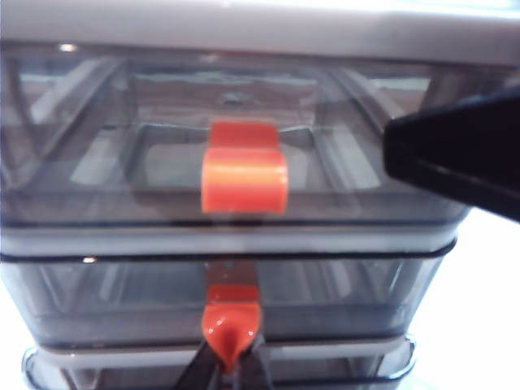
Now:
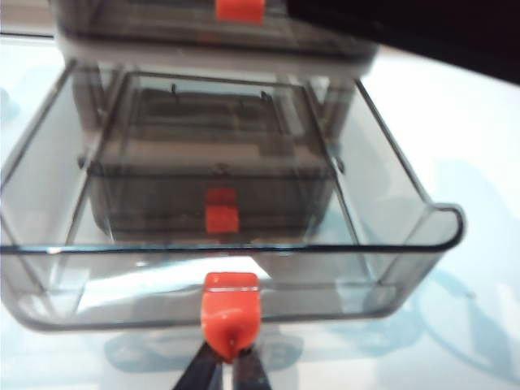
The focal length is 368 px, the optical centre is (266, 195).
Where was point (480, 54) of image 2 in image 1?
moved
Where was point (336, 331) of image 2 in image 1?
out of view
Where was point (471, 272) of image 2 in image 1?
out of view
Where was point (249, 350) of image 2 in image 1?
on the gripper
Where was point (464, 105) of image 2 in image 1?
out of view
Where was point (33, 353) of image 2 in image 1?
out of view
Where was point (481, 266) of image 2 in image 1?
out of view
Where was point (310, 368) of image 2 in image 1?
out of view
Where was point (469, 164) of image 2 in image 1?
out of view
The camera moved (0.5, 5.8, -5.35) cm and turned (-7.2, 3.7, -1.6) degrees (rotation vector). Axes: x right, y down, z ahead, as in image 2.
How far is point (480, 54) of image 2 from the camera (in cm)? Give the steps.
In image 1: it moved, so can't triangulate
Depth ~ 10.0 cm
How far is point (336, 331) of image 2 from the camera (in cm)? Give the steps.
In image 1: out of view, so can't triangulate
Depth ~ 17.5 cm
